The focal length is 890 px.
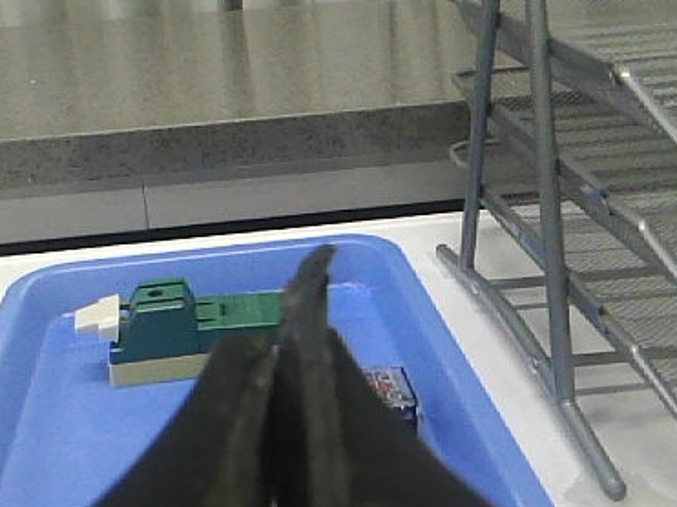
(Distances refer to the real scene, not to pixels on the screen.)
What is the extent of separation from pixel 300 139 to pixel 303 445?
2.038 feet

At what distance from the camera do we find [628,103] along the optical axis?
37.7 cm

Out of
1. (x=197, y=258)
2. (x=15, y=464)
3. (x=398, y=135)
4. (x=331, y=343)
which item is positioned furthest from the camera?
(x=398, y=135)

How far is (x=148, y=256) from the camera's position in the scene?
0.617 metres

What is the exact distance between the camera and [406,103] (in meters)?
0.713

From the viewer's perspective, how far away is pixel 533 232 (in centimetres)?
50.3

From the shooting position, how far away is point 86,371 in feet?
1.747

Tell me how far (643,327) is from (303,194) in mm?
293

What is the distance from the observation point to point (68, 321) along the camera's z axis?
0.589 meters

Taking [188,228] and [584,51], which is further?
[188,228]

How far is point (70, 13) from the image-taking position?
3.940ft

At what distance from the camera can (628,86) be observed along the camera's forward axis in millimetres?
370

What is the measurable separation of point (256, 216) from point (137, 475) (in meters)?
0.655

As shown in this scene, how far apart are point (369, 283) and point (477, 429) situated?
0.672ft

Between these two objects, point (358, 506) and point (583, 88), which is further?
point (583, 88)

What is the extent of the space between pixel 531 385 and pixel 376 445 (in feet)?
1.437

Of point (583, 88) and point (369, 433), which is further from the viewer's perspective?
point (583, 88)

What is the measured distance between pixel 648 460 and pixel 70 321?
35.7 centimetres

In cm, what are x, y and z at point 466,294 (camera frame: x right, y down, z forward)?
(8.5, 2.7, 61.3)

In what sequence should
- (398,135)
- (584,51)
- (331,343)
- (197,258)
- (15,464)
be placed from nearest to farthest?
(331,343) < (584,51) < (15,464) < (197,258) < (398,135)

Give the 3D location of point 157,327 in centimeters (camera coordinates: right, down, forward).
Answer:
(-10.2, 4.2, 50.5)

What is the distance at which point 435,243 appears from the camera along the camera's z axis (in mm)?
691

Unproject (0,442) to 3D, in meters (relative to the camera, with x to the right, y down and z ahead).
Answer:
(-0.172, 0.096, 0.455)
